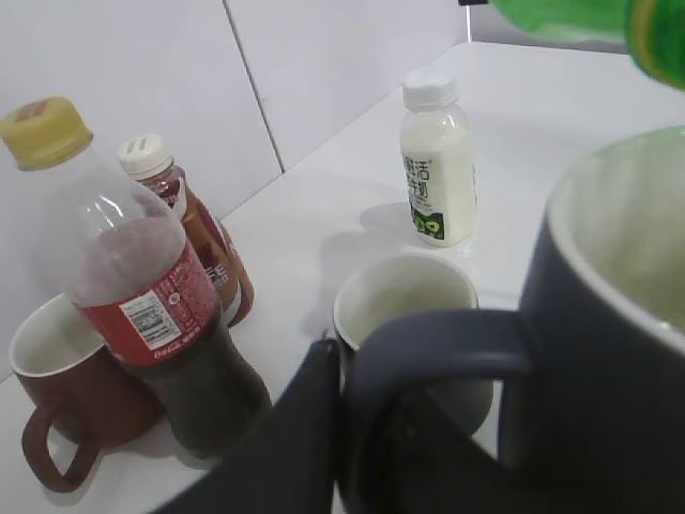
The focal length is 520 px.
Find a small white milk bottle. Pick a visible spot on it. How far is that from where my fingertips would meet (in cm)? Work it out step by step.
Where the fingertips would meet: at (354, 395), depth ~ 12.0 cm
Small white milk bottle: at (438, 161), depth ~ 39.7 cm
Ahead = object depth - fingertip depth = 39.7 - 12.0 = 27.7 cm
Right of the fingertips ~ 6.9 cm
Down from the fingertips ~ -9.4 cm
Straight-line distance = sqrt(ahead**2 + right**2 + down**2) = sqrt(27.7**2 + 6.9**2 + (-9.4)**2) = 30.1 cm
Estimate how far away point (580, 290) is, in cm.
7.2
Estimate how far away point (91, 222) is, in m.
0.234
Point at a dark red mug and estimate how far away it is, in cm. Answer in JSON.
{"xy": [64, 375], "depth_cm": 31.0}
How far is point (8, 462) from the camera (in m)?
0.369
